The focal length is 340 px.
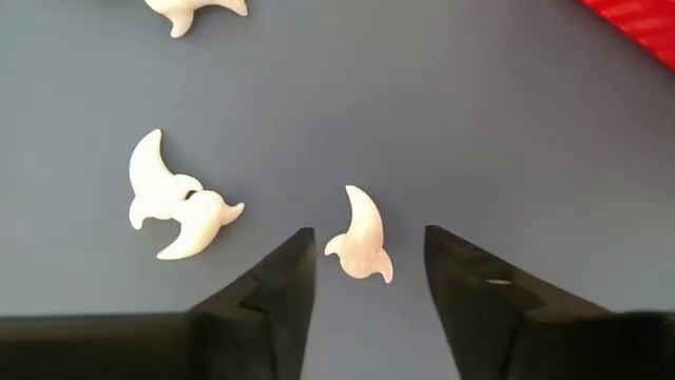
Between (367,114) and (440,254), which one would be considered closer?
(440,254)

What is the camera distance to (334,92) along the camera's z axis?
0.119m

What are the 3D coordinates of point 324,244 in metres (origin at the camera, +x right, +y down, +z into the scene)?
(-0.004, 0.020, 0.130)

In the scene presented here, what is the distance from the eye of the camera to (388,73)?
4.57 inches

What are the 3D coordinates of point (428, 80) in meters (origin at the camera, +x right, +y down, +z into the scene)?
(0.031, -0.037, 0.115)

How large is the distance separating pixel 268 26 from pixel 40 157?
103 mm

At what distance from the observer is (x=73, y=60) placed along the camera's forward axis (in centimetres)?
12.4

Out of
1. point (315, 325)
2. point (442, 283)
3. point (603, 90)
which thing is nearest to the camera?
point (442, 283)

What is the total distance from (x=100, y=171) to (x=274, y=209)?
70mm

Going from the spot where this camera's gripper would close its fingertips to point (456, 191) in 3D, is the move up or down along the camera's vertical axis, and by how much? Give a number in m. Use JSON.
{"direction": "up", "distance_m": 0.018}

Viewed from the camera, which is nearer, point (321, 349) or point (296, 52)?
point (296, 52)

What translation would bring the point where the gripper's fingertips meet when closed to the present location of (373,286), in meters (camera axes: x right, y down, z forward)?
(0.004, 0.018, 0.023)

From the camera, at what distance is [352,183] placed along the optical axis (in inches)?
4.90

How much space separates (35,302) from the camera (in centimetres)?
14.7

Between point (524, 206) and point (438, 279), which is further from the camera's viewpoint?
point (524, 206)

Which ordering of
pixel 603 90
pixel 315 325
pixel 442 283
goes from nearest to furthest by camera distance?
pixel 442 283 → pixel 603 90 → pixel 315 325

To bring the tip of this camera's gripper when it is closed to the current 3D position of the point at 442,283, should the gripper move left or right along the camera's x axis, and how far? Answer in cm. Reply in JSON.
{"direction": "right", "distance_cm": 1.8}

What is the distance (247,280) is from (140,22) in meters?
0.104

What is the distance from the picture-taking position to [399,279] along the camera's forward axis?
0.427ft

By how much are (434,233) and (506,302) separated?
3.6cm

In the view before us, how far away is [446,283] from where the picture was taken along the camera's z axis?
0.089 m

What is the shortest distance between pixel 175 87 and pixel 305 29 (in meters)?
0.051

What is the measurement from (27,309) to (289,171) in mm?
132

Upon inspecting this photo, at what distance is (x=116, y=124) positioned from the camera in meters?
0.128

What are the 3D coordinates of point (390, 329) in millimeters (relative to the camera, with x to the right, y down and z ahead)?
(21, 55, 135)

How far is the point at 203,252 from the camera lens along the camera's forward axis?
0.135 metres

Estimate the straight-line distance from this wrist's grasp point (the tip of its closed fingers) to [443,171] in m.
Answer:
0.039
